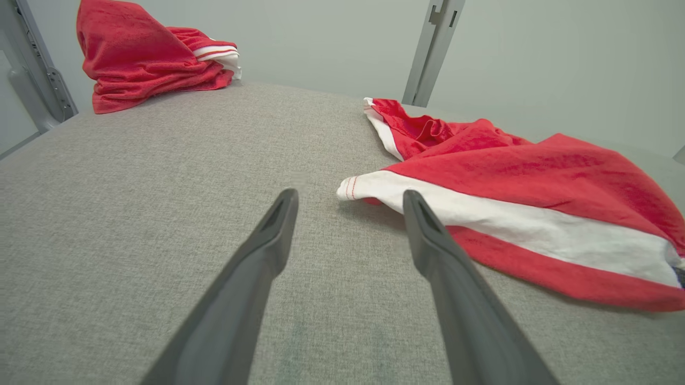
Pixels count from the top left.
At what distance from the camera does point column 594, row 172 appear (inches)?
8.1in or so.

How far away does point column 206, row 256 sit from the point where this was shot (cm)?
It's 17.4cm away.

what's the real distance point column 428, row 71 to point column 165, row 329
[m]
Close to 0.740m.

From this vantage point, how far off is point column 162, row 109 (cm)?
31.2cm from the camera.

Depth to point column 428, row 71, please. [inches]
Around 26.9in.

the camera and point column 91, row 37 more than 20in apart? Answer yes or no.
no

